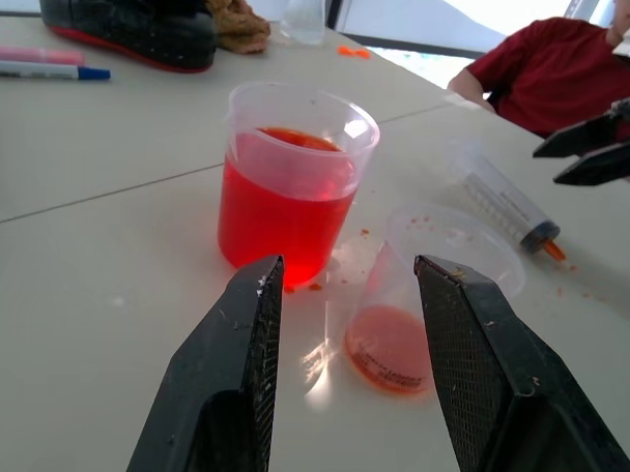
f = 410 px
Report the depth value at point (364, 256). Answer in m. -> Looks like 0.330 m.
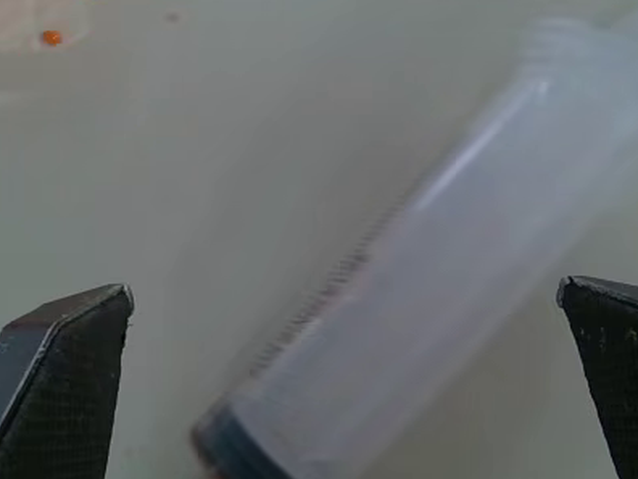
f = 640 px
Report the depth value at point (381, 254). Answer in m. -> Looks like 0.158 m.
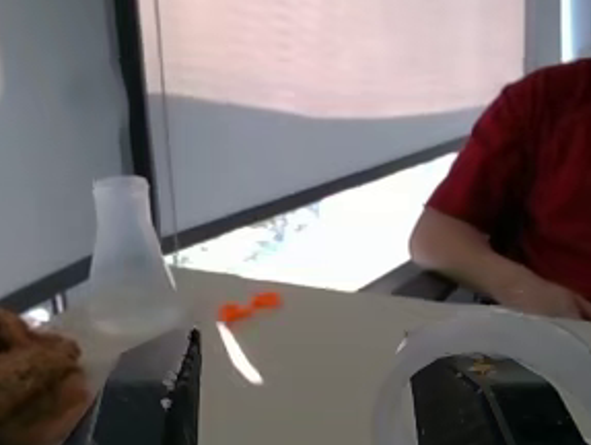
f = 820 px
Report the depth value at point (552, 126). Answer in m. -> Looks like 1.143 m.
